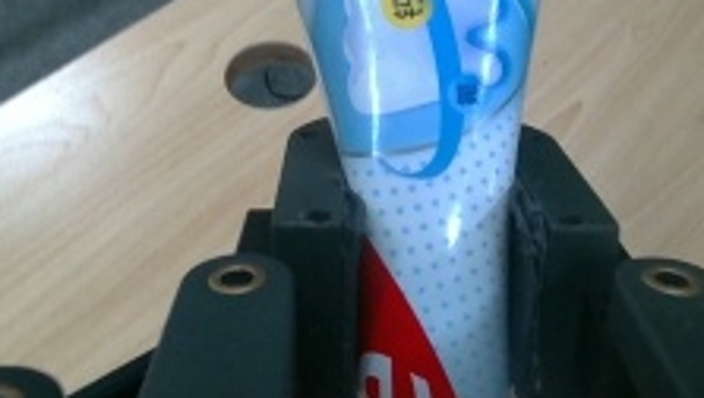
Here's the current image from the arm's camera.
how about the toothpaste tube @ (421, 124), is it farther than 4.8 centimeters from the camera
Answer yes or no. yes
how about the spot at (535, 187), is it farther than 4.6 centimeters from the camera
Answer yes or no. yes
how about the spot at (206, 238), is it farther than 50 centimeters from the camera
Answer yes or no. no
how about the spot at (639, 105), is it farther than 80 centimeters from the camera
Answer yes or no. no
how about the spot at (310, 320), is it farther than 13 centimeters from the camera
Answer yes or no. no
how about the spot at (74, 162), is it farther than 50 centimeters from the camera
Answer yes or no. no
